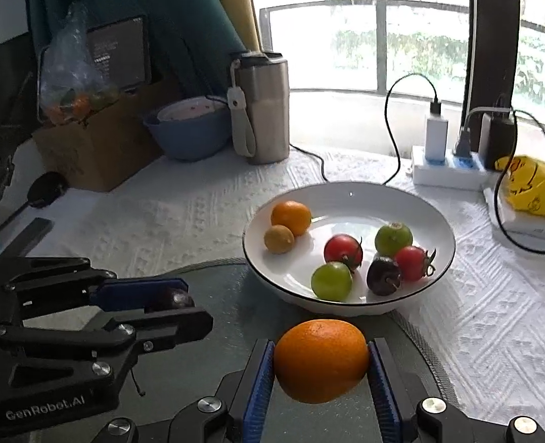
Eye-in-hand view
How much more distant from the viewpoint is the spot at pixel (321,21) than the spot at pixel (453,324), in cm? Just the number. 144.1
The spot at pixel (140,165) or the spot at pixel (434,418): which one is nearer the camera? spot at pixel (434,418)
How far is the spot at pixel (434,418) to the spot at pixel (453,324), in cm? Just the number. 15.7
